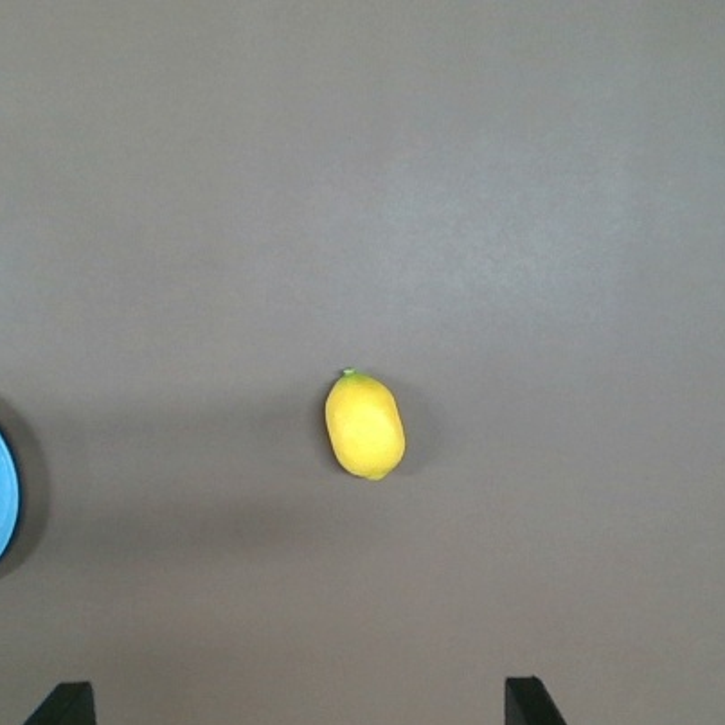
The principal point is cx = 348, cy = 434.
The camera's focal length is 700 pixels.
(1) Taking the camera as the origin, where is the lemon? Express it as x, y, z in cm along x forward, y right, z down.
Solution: (54.4, 1.4, -0.7)
